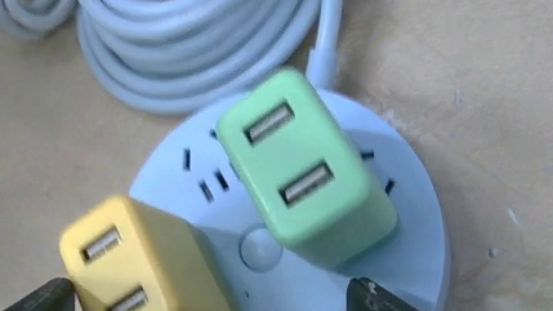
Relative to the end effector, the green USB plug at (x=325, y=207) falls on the right.
